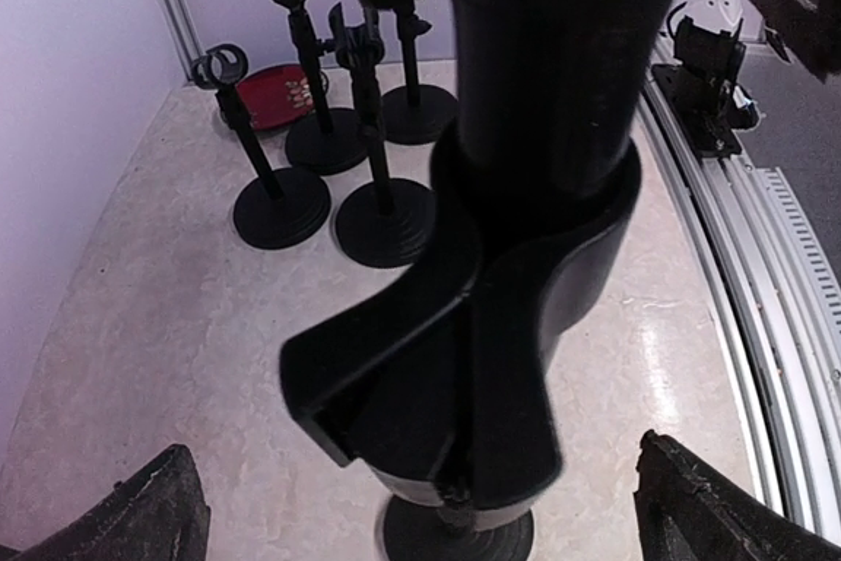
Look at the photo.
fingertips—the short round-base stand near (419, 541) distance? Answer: Around 29.4 centimetres to the short round-base stand near (419, 541).
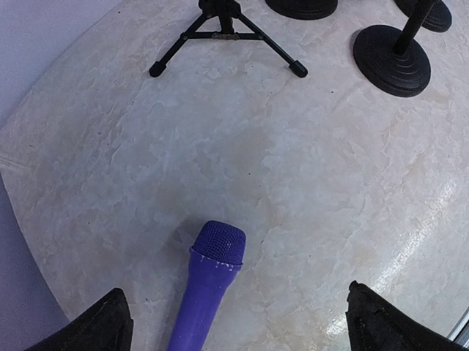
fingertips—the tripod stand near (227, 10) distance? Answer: Around 27.6 centimetres to the tripod stand near (227, 10).
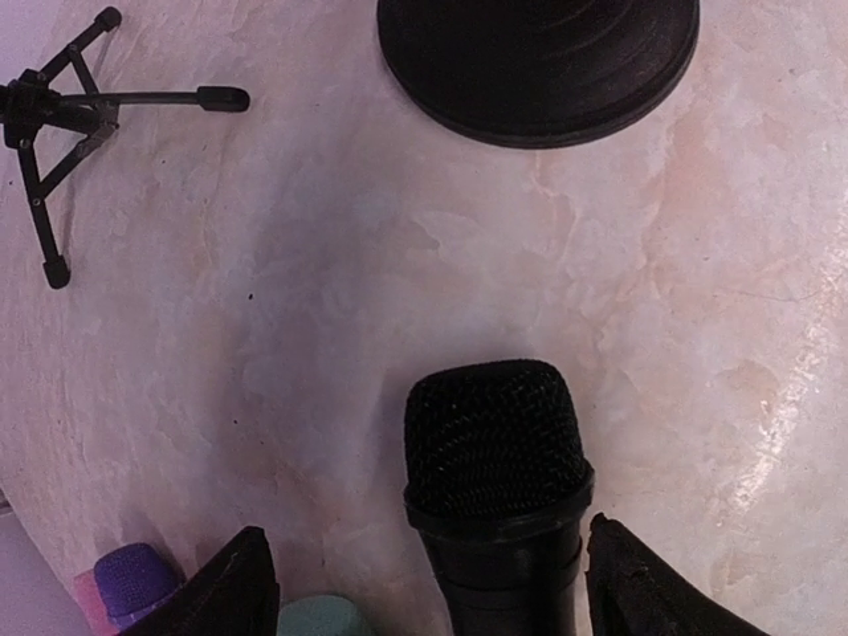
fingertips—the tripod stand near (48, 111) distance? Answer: Around 25.0 centimetres to the tripod stand near (48, 111).
